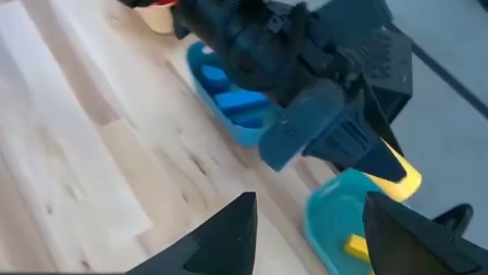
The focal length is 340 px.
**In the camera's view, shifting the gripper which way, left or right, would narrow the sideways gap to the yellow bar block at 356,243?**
right

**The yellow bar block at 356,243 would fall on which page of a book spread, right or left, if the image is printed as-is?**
right

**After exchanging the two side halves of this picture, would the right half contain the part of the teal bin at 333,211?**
no

